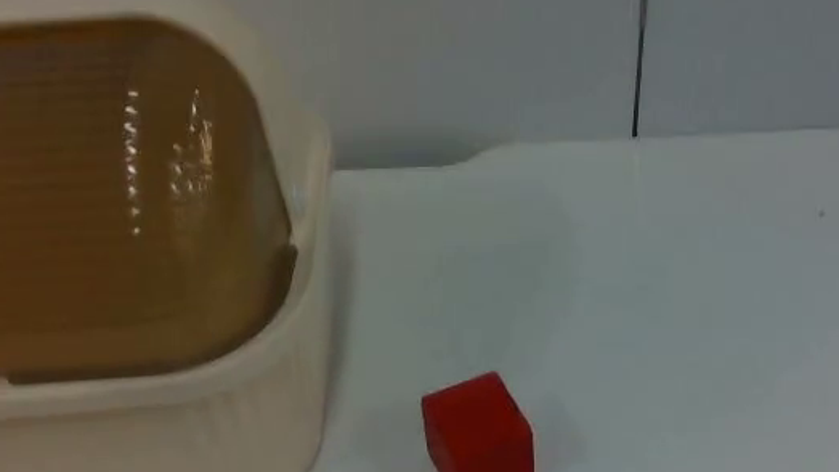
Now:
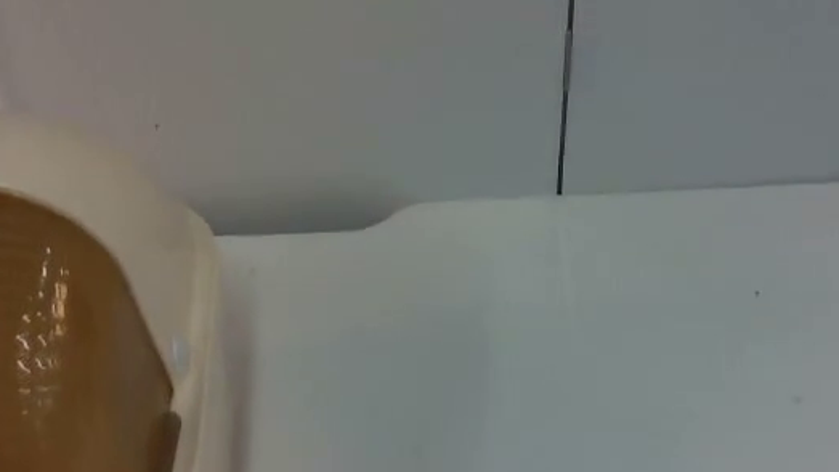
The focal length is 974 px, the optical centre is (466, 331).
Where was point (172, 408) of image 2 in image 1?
[290, 241]
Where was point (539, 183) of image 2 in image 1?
[616, 126]
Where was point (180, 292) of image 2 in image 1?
[298, 153]
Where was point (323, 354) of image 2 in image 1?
[415, 261]
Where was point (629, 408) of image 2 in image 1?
[698, 306]
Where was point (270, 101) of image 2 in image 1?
[374, 41]
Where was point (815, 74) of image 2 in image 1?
out of view
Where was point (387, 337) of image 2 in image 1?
[473, 249]
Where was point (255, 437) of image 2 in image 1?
[353, 324]
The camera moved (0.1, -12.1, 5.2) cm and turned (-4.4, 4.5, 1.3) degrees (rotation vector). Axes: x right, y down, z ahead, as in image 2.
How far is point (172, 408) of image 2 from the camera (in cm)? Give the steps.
In image 1: (290, 241)
Lens distortion: small
With the camera's turn undone = (290, 241) rotated by (4.4, -4.5, -1.3) degrees = (205, 168)
Parallax in y = 168 - 408 = -240 px
Pixels from centre = 168 - 331 = -163 px
Depth = (focal length * move down - pixels from centre * move ahead) / parallax = (974 * (-12.1) - (-163) * 5.2) / (-240) = (-11785.4 - (-847.6)) / (-240) = -10937.8 / (-240) = 45.6 cm
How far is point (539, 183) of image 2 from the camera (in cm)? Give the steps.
In image 1: (616, 126)
Lens distortion: small
With the camera's turn undone = (616, 126) rotated by (4.4, -4.5, -1.3) degrees = (535, 46)
Parallax in y = 46 - 183 = -137 px
Pixels from centre = 46 - 331 = -285 px
Depth = (focal length * move down - pixels from centre * move ahead) / parallax = (974 * (-12.1) - (-285) * 5.2) / (-137) = (-11785.4 - (-1482)) / (-137) = -10303.4 / (-137) = 75.2 cm
